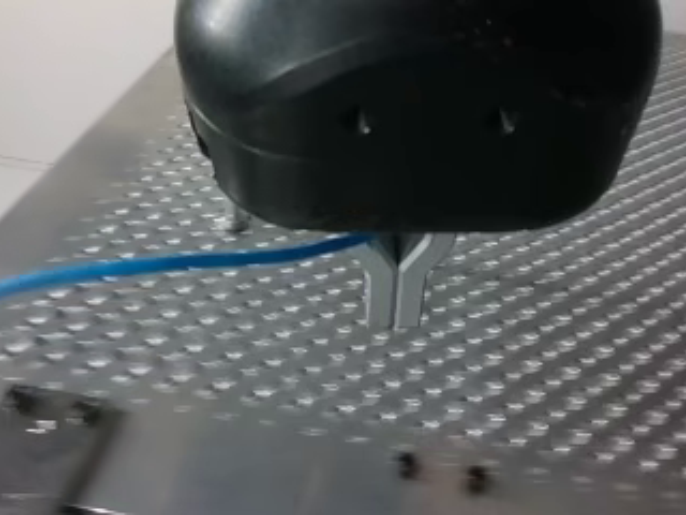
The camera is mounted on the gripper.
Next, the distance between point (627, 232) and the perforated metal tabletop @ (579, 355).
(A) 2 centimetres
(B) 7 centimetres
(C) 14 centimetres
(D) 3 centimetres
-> (C)
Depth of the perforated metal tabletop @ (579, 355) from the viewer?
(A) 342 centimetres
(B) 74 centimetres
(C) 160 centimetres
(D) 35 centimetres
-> (D)
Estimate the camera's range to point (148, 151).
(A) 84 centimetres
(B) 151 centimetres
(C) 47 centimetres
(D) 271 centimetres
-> (C)
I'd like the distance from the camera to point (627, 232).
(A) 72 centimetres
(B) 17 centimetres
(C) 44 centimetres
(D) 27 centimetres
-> (C)
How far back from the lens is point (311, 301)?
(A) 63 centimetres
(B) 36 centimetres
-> (B)
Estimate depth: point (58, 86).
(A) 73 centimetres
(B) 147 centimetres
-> (B)
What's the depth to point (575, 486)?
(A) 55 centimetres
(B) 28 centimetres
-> (B)
